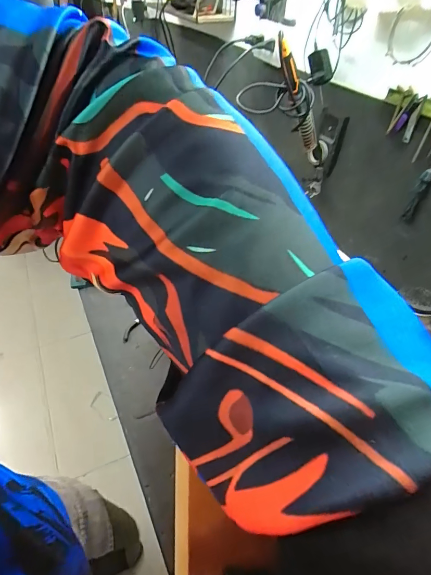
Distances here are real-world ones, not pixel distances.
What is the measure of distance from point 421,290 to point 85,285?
2.098ft

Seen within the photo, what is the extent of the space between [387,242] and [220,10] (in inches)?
30.57

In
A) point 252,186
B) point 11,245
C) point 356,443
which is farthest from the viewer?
point 11,245

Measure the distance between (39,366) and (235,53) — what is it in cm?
133.5

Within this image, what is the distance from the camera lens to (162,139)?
0.121 metres

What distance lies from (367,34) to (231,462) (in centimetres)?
76.4

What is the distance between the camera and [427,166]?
22.49 inches

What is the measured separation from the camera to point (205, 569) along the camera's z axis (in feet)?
0.567

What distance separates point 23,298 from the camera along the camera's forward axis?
4.519ft

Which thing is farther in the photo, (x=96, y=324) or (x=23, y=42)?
(x=96, y=324)

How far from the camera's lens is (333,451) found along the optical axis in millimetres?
82

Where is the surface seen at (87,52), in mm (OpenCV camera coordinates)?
(-50, -91, 133)

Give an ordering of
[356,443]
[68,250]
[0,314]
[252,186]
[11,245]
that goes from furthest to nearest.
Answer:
[0,314]
[11,245]
[68,250]
[252,186]
[356,443]

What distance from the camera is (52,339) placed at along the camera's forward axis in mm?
1423

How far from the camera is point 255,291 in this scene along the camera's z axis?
104 mm

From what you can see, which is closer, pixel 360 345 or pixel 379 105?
pixel 360 345

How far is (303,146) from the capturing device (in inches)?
28.65

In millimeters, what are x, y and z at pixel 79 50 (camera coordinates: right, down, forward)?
(-53, -92, 134)

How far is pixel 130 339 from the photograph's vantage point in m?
0.610

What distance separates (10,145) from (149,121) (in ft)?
0.186

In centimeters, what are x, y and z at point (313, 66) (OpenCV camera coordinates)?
(19.5, -43.8, 67.9)

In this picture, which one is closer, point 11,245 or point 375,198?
point 11,245

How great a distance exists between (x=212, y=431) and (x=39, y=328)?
1.505 metres
